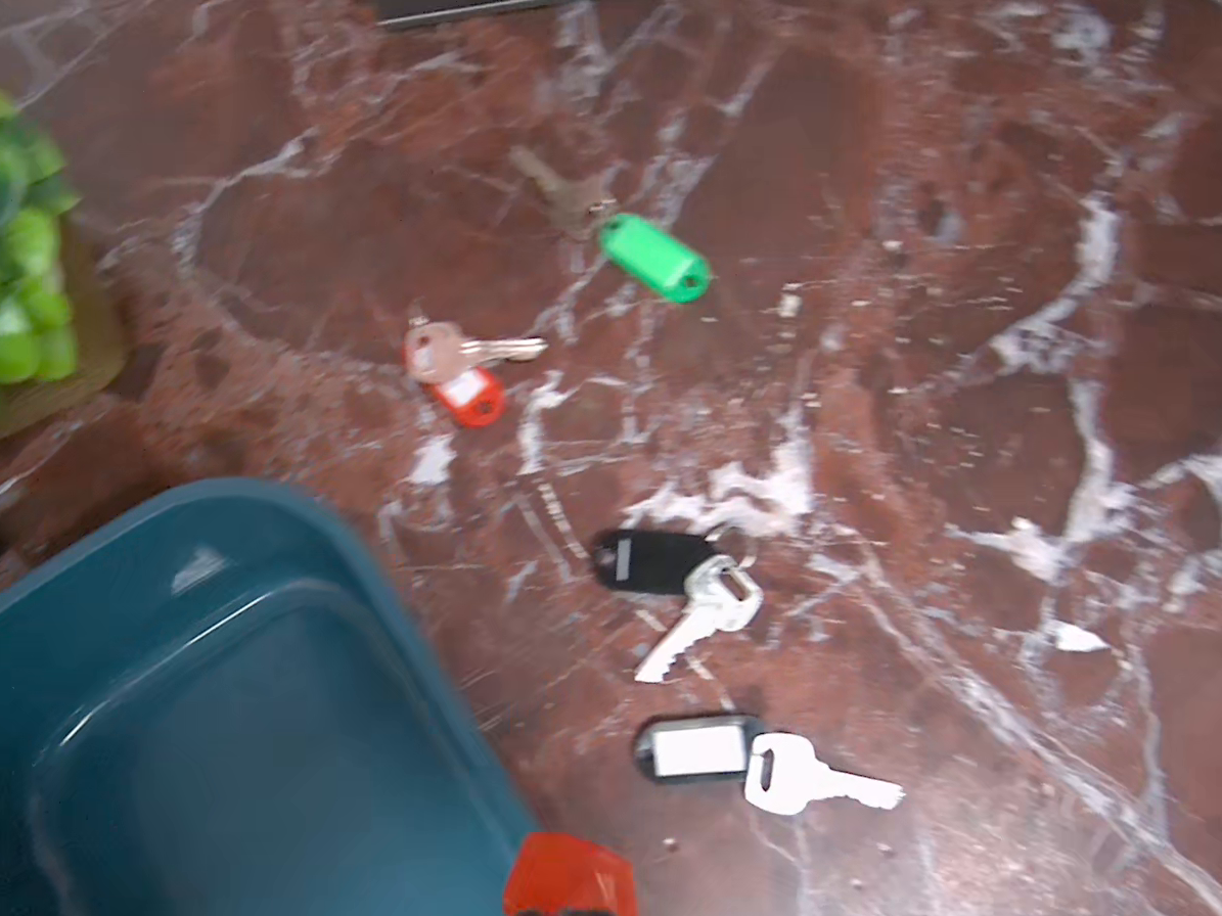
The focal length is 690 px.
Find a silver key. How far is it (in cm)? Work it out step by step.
Pixel: (721, 590)
Edges: (635, 677), (746, 574)
Span in pixels = √((746 − 635)² + (677 − 574)²) = 151 px
True span ≈ 5.5 cm
Depth = focal length × true span ÷ span in pixels = 690 × 5.5 ÷ 151 = 25.1 cm
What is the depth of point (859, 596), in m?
0.257
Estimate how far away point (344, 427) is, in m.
0.273
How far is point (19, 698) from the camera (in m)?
0.216
